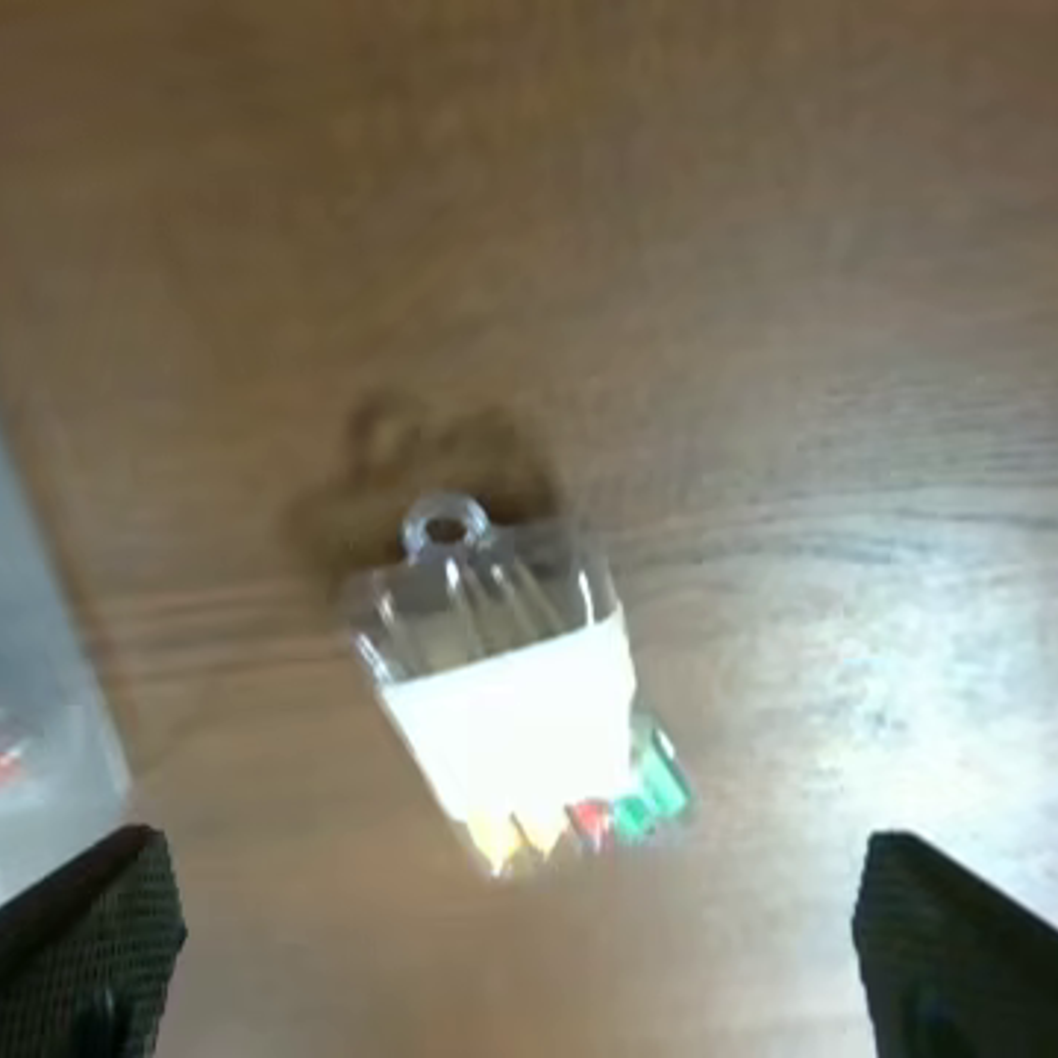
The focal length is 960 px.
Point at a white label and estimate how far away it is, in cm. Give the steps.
Position in the image: (509, 721)
Opposite edges: (421, 767), (633, 698)
Span in pixels = √((633 - 421)² + (767 - 698)²) = 223 px
Actual span ≈ 6.0 cm
Depth = focal length × actual span / span in pixels = 960 × 6.0 / 223 = 25.8 cm
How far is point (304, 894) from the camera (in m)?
0.315
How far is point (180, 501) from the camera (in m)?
0.256
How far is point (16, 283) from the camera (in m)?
0.232
